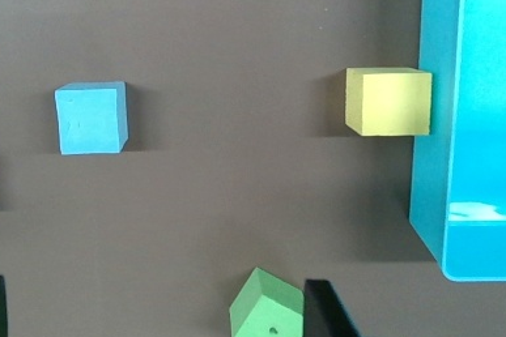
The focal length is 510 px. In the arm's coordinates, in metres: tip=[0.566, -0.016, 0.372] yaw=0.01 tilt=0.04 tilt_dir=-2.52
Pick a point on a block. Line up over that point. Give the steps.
Block: at (266, 310)
Where the gripper would land: (190, 113)
Error right in the image: about 0.074 m
Error up in the image: about -0.193 m
Image right, in the arm's axes = (cos(yaw), sin(yaw)) = (cos(0.01), sin(0.01)) = (1.000, 0.010)
Image up, in the arm's axes = (-sin(yaw), cos(yaw)) = (-0.010, 1.000)
Move = error right * image right + error up * image up = 0.074 * (1.000, 0.010) + (-0.193) * (-0.010, 1.000) = (0.076, -0.192) m
Goal = tip + move = (0.566, -0.016) + (0.076, -0.192) = (0.642, -0.208) m
Distance to move = sqrt(0.076^2 + (-0.192)^2) = 0.206 m
Lined up before moving (within 0.02 m)? 0.206 >= 0.02, so no
